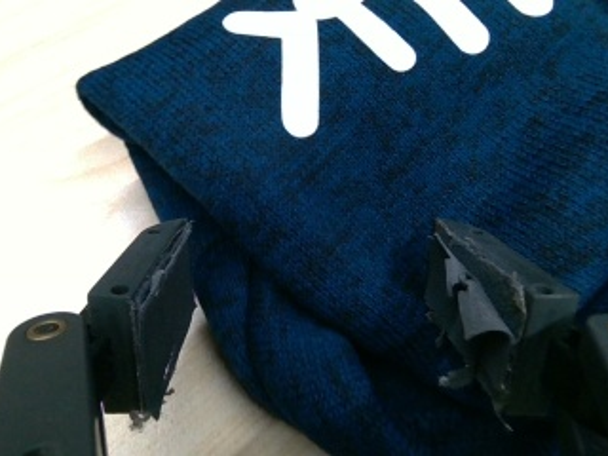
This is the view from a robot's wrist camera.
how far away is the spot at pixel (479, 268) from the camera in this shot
roughly 0.081 m
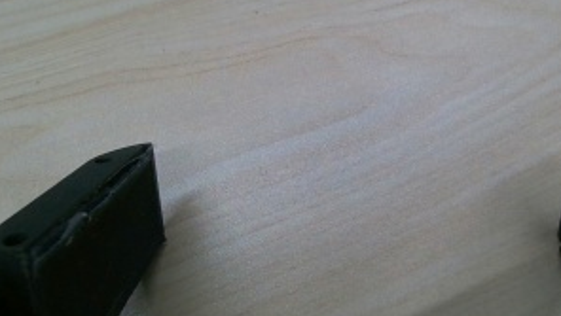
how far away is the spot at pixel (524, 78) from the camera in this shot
roughly 0.113 m
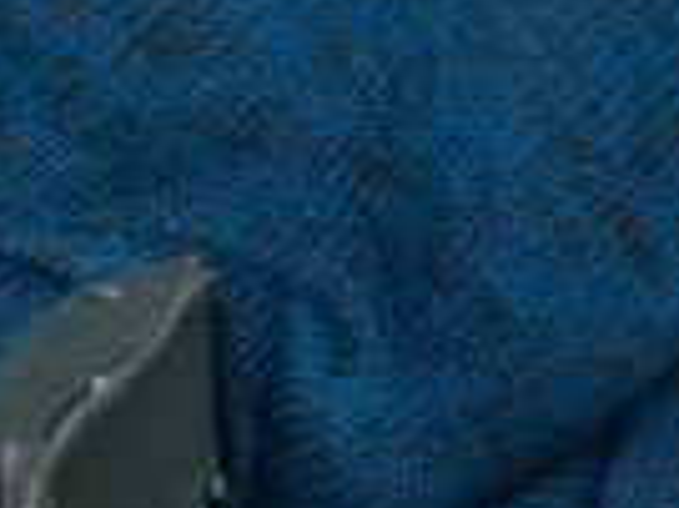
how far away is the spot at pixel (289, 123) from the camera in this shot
roughly 0.116 m
